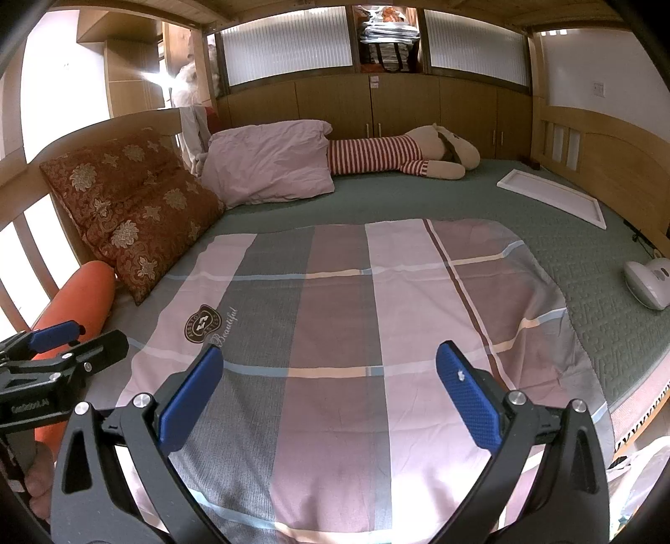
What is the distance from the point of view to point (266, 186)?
2.632 feet

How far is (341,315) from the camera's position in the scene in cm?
39.0

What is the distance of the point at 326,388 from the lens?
11.46 inches

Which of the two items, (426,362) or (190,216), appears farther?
(190,216)

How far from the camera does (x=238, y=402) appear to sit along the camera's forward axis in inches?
10.96

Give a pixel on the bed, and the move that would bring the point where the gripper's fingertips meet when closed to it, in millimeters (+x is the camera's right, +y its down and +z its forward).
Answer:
[481,197], offset (493, -282, 593)

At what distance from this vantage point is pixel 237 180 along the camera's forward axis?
0.813 metres

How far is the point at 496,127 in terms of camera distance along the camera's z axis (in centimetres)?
110.2

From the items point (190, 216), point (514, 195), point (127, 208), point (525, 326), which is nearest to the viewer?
point (525, 326)

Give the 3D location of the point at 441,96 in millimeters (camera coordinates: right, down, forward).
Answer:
(588, -944, 1054)

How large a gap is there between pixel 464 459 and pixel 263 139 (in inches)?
42.50

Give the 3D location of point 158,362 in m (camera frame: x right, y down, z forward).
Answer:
(-0.280, 0.146, 0.329)

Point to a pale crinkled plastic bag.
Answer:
(640,473)

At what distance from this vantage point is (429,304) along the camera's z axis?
15.11 inches

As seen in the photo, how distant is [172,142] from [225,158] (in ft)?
0.820

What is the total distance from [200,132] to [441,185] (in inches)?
42.99

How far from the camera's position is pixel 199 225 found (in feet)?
2.106

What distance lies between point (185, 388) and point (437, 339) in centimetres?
32.7
